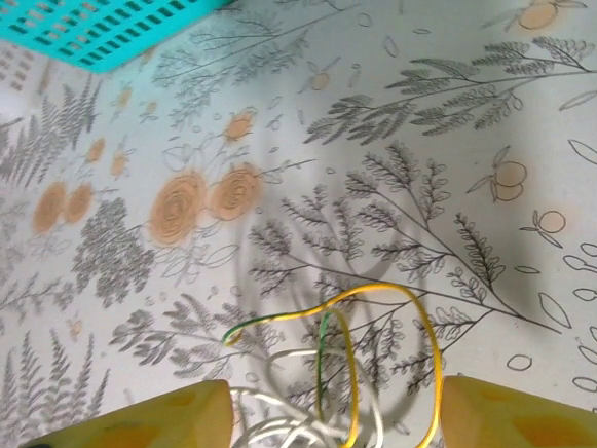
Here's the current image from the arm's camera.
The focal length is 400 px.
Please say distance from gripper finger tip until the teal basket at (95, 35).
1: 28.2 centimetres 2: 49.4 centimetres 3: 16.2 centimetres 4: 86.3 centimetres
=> 1
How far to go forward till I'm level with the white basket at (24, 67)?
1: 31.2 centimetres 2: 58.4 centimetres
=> 1
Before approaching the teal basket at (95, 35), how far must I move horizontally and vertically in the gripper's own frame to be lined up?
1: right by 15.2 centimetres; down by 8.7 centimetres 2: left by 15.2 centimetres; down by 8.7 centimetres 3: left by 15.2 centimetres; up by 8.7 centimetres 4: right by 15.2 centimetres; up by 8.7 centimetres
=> 3
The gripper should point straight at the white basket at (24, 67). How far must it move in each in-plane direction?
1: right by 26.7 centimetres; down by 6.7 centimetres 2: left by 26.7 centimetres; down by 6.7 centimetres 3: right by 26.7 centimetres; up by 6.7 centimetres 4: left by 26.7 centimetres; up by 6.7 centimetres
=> 4
